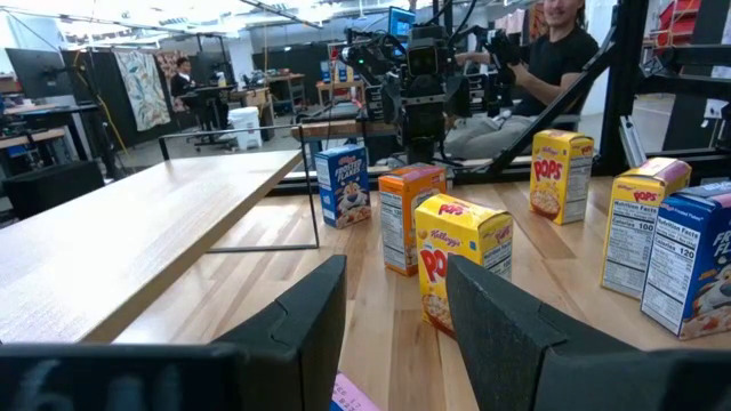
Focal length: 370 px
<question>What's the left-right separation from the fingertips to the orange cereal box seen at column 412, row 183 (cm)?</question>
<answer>right: 3.9</answer>
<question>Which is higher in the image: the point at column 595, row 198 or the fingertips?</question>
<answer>the point at column 595, row 198</answer>
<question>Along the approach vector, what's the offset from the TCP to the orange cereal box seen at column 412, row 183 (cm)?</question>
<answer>29.9</answer>
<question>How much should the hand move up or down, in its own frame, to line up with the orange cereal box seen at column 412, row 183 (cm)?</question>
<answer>down: 5.8</answer>
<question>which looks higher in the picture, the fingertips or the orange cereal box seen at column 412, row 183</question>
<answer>the orange cereal box seen at column 412, row 183</answer>
